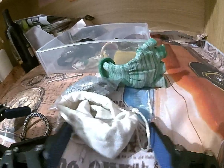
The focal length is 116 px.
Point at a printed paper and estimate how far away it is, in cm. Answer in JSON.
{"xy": [196, 92], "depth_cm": 13.7}
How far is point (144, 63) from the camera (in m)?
0.147
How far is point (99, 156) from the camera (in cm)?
11.0
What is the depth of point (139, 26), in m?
0.280
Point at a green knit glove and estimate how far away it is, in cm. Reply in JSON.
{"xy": [138, 67], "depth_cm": 15.0}
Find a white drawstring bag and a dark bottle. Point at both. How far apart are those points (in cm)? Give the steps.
White drawstring bag: at (100, 120), depth ≈ 10.6 cm
Dark bottle: at (17, 39), depth ≈ 29.0 cm
Gap across the image ≈ 39.1 cm
Depth gap = 29.0 - 10.6 = 18.4 cm
Straight-line distance = √(gap across the image² + depth gap²) = √(39.1² + 18.4²) = 43.2 cm
